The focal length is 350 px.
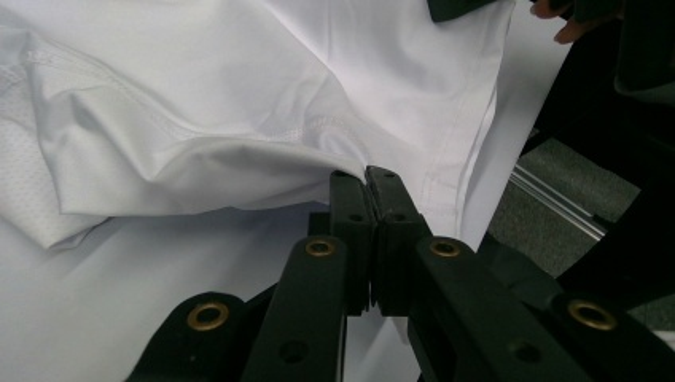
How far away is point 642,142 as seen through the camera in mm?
234

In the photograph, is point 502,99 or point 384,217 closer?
point 384,217

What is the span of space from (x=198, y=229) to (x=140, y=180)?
0.033m

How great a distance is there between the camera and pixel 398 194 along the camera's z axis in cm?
9.4

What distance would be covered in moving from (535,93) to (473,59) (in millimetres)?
107

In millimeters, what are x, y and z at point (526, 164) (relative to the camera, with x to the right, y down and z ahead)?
(675, -94, 1228)

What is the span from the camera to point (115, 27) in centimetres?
18.2

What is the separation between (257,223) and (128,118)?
68 millimetres

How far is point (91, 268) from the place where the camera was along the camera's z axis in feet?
0.412

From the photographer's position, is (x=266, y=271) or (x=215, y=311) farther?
(x=266, y=271)

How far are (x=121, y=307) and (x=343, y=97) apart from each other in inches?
5.32

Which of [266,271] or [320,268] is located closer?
[320,268]

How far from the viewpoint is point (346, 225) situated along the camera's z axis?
82mm

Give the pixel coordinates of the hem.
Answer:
[319, 152]

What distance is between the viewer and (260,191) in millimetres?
121

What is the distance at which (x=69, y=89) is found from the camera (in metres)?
0.138

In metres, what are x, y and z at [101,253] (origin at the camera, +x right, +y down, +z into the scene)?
(-0.089, 0.024, 0.129)

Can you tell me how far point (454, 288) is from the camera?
0.202 feet
